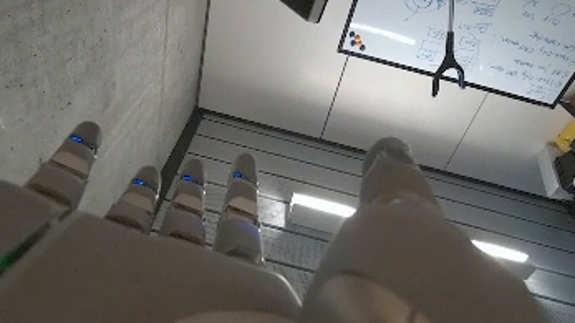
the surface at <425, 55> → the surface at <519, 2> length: 44 cm
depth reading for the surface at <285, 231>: 185 cm
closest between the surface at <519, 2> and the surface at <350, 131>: The surface at <519, 2>
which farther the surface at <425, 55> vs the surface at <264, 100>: The surface at <264, 100>
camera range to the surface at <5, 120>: 62 cm
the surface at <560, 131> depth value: 240 cm
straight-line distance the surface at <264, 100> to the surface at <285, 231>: 92 cm
